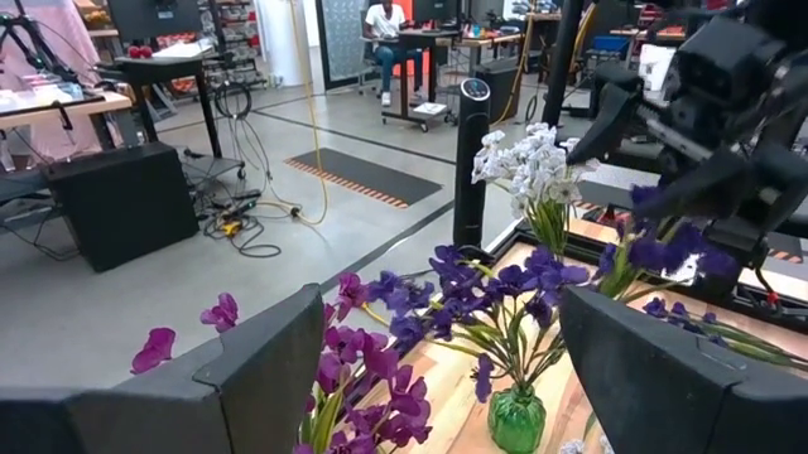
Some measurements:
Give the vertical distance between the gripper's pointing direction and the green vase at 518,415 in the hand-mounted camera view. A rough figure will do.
Down 12 inches.
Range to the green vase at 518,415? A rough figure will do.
19 inches.
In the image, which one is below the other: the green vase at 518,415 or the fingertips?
The green vase at 518,415.
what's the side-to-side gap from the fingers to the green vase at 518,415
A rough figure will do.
Right 5 inches.
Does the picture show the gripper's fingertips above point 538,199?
No.
